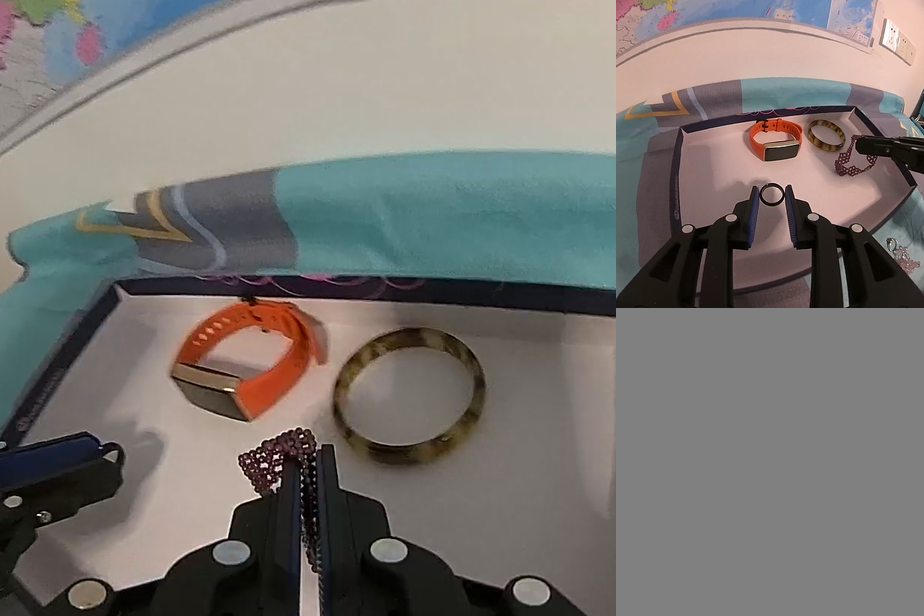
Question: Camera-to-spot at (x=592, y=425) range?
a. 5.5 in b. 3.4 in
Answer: a

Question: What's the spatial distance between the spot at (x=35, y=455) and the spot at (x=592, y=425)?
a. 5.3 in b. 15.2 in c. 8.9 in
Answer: c

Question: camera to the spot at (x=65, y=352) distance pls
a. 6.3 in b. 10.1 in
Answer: b

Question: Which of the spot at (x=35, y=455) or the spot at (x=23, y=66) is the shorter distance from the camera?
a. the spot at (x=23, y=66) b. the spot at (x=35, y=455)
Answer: b

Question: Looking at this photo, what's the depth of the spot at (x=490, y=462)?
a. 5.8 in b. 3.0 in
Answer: a

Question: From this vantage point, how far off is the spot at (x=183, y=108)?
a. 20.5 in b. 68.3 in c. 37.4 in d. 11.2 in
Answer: d

